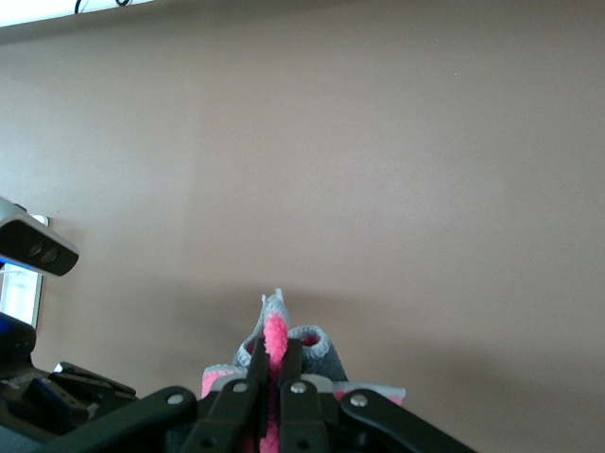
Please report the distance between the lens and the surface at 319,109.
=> 51.8 centimetres
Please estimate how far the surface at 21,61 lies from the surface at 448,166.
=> 92.4 centimetres
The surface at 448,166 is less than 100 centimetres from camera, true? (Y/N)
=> Y
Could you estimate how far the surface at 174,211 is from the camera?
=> 60.8 centimetres
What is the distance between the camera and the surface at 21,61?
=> 80.1 centimetres
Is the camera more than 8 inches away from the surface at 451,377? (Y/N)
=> Y
